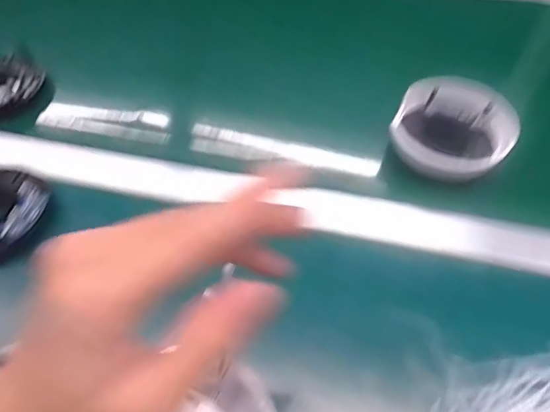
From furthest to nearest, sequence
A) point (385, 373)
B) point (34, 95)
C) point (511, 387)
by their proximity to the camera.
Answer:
point (34, 95) > point (385, 373) > point (511, 387)

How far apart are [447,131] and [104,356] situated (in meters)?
0.418

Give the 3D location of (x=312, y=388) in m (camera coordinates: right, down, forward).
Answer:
(0.031, 0.152, 0.351)

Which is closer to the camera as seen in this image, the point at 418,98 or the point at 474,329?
the point at 474,329

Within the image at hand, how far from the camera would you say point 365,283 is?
0.376 metres

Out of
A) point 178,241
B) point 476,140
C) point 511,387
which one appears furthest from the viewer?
point 476,140

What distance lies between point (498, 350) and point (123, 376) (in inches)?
12.43

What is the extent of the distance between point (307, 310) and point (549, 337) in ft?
0.637

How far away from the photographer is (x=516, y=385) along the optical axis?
0.320 metres

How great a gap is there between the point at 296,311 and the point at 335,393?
0.073 meters

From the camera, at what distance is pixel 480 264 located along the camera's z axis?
0.368 m

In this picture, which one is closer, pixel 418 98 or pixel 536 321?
pixel 536 321

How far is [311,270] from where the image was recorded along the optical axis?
37.0cm

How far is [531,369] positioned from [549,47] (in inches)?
23.13

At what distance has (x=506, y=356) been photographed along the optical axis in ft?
1.097

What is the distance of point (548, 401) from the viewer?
0.312m

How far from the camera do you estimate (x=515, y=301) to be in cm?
35.1

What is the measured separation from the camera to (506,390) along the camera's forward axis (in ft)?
1.044

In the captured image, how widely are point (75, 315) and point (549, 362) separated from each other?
1.157ft

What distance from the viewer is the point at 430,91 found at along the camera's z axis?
45.8 cm

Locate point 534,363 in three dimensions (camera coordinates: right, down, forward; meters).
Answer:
(0.202, 0.123, 0.328)

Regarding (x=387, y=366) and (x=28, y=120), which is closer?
(x=387, y=366)

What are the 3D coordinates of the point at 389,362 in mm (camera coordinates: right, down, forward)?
(97, 133, 357)
